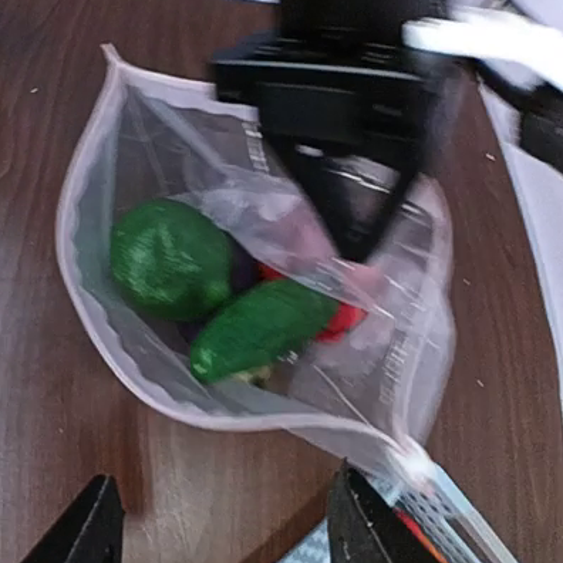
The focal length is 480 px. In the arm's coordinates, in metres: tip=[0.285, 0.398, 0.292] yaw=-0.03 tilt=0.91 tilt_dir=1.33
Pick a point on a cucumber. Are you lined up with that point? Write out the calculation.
Cucumber: pixel (280, 314)
Spot straight below the gripper: (135, 470)
Offset right in the picture ≈ 0.066 m
Offset up in the picture ≈ 0.087 m
Picture right, in the arm's axes = (cos(yaw), sin(yaw)) = (cos(-0.03), sin(-0.03)) = (1.000, -0.030)
Picture up, in the arm's axes = (-sin(yaw), cos(yaw)) = (0.030, 1.000)
Move = offset right × picture right + offset up × picture up = 0.066 × (1.000, -0.030) + 0.087 × (0.030, 1.000) = (0.069, 0.085) m
Goal = tip + move = (0.285, 0.398) + (0.069, 0.085) = (0.354, 0.483) m
Length of the move = √(0.069² + 0.085²) = 0.109 m
Lined up (within 0.02 m)? 0.109 ≥ 0.02, so no
